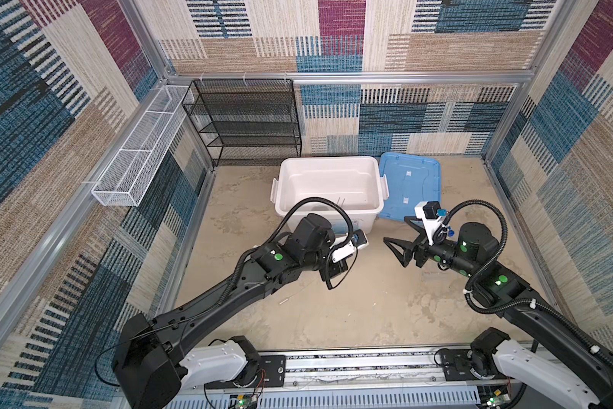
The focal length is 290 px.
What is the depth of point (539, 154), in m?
0.973
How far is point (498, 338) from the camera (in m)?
0.663
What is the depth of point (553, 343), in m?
0.481
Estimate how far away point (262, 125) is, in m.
1.138
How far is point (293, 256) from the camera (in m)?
0.584
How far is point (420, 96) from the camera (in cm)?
107.2
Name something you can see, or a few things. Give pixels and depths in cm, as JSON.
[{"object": "black wire shelf rack", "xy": [236, 120], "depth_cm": 111.7}, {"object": "clear glass stirring rod", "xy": [286, 299], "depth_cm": 86.1}]
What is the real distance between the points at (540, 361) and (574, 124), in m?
0.637
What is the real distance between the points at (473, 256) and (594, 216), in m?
0.456
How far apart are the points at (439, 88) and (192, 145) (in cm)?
96.3
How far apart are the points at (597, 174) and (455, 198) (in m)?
0.434
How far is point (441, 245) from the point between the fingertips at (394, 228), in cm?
12.6
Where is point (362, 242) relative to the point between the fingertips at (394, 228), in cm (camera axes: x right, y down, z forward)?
-8.7, 1.8, -8.9
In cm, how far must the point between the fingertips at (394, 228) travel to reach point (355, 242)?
13.6
